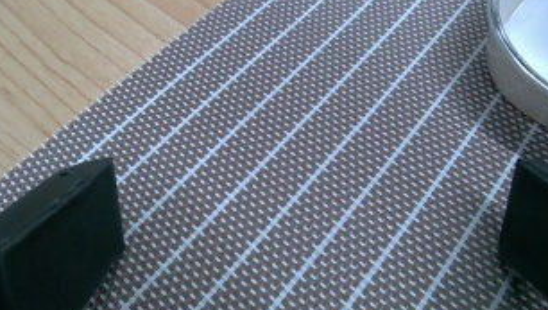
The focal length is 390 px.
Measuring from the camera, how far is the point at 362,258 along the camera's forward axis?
9.4 centimetres

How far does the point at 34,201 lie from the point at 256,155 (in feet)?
0.180

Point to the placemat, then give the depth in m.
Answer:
(299, 142), 0.108 m

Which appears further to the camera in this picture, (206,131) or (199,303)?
(206,131)

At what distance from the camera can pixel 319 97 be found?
11.5 cm

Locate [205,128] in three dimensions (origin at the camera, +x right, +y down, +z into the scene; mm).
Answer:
(-20, -8, 110)

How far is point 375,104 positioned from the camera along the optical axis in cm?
11.3

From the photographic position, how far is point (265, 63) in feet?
0.395

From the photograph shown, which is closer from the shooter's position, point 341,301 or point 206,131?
point 341,301

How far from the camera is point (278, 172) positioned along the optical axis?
104 millimetres

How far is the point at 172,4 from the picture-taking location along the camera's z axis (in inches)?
5.21

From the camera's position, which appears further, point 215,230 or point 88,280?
point 215,230

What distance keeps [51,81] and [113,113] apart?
25 millimetres

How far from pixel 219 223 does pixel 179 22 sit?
0.231ft

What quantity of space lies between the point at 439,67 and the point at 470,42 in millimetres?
15

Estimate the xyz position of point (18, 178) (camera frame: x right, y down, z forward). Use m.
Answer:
(-0.069, 0.006, 0.104)

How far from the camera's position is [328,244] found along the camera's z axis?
0.096 meters

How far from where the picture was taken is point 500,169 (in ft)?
0.340
